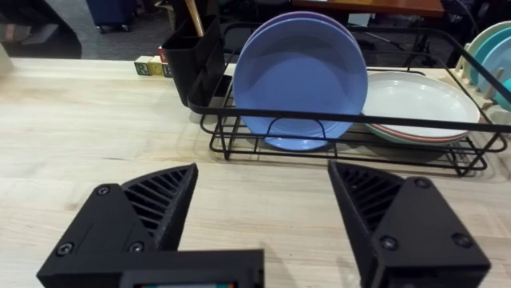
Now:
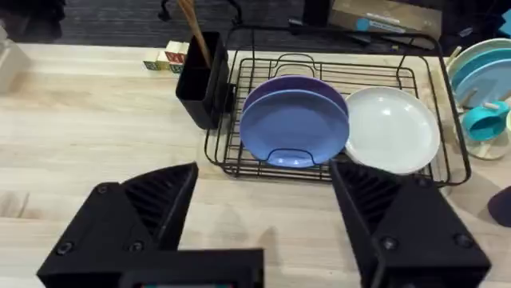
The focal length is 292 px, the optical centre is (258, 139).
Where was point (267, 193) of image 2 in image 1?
[265, 176]
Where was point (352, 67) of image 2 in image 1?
hidden
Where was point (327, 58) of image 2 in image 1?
hidden
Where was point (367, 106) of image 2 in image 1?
[382, 90]
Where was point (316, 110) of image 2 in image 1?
[325, 57]
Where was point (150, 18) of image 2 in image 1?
hidden
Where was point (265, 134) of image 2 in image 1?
[264, 99]
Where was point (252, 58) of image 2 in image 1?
hidden
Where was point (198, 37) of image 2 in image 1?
[194, 15]
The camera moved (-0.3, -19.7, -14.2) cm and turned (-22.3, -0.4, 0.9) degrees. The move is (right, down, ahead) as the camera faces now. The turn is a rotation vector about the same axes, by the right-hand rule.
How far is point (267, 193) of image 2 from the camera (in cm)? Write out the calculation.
Same point in image 1: (265, 176)
Lens distortion: small
Without the rotation = (265, 176) rotated by (22.3, 0.4, -0.9) degrees = (267, 60)
Disparity in y = 60 - 193 = -133 px
Pixels from centre = 60 - 139 = -79 px
Depth = (focal length * move down - pixels from centre * move ahead) / disparity = (292 * (-19.7) - (-79) * (-14.2)) / (-133) = (-5752.4 - 1121.8) / (-133) = -6874.2 / (-133) = 51.7 cm
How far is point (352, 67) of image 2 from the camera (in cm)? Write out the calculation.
Same point in image 1: hidden, so can't triangulate
Depth: about 64.3 cm
